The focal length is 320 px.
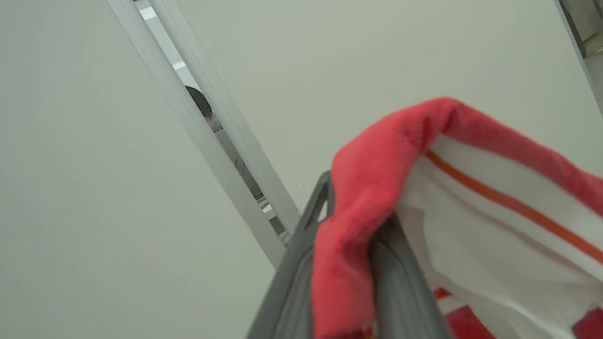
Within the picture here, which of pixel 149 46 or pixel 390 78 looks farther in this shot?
pixel 390 78

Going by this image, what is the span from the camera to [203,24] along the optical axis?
20.59 inches

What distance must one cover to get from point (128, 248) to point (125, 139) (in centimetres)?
15.7

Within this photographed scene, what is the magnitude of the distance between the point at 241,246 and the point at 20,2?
467mm

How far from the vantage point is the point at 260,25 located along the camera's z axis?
1.803 ft

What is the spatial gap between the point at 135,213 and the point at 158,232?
0.042m

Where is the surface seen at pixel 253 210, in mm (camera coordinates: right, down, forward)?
(-77, 68, 536)

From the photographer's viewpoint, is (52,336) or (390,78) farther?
(390,78)

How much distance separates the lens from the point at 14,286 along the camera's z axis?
0.447 meters

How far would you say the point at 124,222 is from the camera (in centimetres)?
48.5

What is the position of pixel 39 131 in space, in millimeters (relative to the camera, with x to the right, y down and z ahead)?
(-355, -52, 463)

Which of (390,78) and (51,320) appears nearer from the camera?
(51,320)

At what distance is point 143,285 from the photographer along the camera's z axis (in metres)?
0.488

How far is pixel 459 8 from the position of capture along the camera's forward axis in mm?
671

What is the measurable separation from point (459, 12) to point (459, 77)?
0.150 meters

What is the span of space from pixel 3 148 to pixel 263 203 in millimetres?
355

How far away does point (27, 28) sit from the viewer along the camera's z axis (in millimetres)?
462

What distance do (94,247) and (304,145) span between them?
0.342 metres

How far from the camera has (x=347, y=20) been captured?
0.595 meters

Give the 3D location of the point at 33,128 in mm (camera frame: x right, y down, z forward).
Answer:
(-362, -55, 461)

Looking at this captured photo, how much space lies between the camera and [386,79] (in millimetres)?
614
